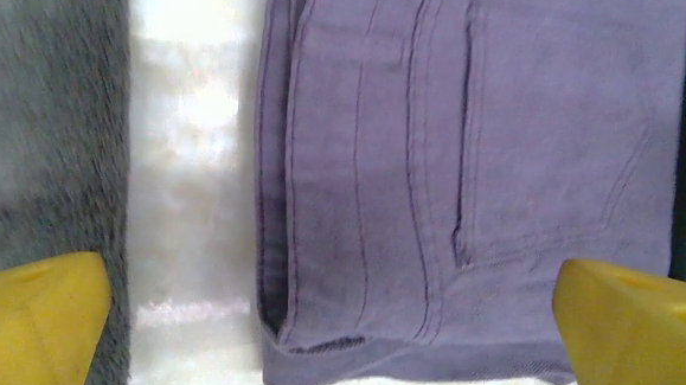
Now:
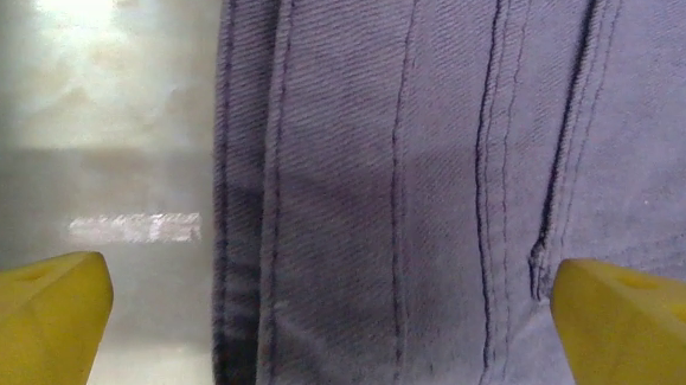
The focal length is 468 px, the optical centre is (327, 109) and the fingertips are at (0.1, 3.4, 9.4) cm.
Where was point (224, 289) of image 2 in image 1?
[263, 259]
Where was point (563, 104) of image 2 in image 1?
[459, 140]
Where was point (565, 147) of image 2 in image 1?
[465, 166]
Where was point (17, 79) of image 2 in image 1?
[138, 147]
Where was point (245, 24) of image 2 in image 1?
[269, 104]
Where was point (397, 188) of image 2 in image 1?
[358, 189]
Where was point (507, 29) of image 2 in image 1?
[415, 98]
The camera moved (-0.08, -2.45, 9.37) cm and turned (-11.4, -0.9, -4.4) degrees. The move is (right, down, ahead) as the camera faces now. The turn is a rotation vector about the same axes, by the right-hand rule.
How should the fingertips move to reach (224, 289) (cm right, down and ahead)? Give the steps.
Match in image 1: (263, 259)
Lens distortion: small
Corrected for the turn = (263, 259) rotated by (11.4, 0.9, 4.4) degrees = (266, 156)
Parallax in y = 156 - 289 = -133 px
Pixels from centre = 156 - 109 = 47 px
Depth = (focal length × move down - pixels from centre × move ahead) / parallax = (468 × (-2.45) - 47 × 9.37) / (-133) = (-1146.6 - 440.39) / (-133) = -1586.99 / (-133) = 11.9 cm
Right of the camera = (x - centre x) × depth / focal length = (224 - 327) × 11.9 / 468 = -2.6 cm
Down from the camera = (y - centre y) × depth / focal length = (289 - 109) × 11.9 / 468 = 4.6 cm
Offset = (right, down, depth) - fingertips = (-2.6, 4.6, 11.9) - (0.1, 3.4, 9.4) = (-2.7, 1.2, 2.5) cm
If I closed now, would that point be between the fingertips? no
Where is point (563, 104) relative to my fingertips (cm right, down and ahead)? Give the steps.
Match in image 1: (459, 140)
Lens distortion: small
Corrected for the turn = (459, 140) rotated by (11.4, 0.9, 4.4) degrees = (468, 57)
Parallax in x = 468 - 563 = -95 px
Pixels from centre = 468 - 327 = 141 px
Depth = (focal length × move right - pixels from centre × move ahead) / parallax = (468 × (-0.08) - 141 × 9.37) / (-95) = (-37.44 - 1321.17) / (-95) = -1358.61 / (-95) = 14.3 cm
Right of the camera = (x - centre x) × depth / focal length = (563 - 327) × 14.3 / 468 = 7.2 cm
Down from the camera = (y - centre y) × depth / focal length = (104 - 109) × 14.3 / 468 = -0.2 cm
Offset = (right, down, depth) - fingertips = (7.2, -0.2, 14.3) - (0.1, 3.4, 9.4) = (7.1, -3.6, 4.9) cm
If I closed now, would that point be between the fingertips? no
